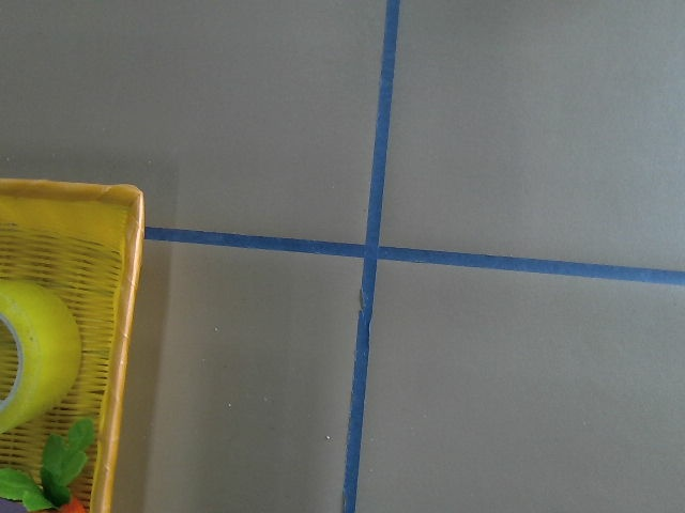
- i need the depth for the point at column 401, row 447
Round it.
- 0.37 metres
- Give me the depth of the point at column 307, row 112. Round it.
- 0.39 metres
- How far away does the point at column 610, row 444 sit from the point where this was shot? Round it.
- 0.36 metres
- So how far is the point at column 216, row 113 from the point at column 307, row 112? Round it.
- 0.07 metres
